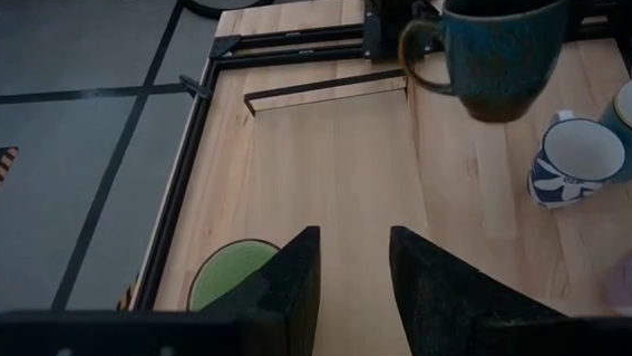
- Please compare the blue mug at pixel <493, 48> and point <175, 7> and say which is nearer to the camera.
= blue mug at pixel <493, 48>
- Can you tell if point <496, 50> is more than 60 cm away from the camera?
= no
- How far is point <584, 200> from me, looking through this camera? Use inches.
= 18.8
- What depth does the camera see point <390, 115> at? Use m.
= 0.609
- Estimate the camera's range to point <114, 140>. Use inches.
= 74.7
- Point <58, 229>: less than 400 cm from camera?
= yes
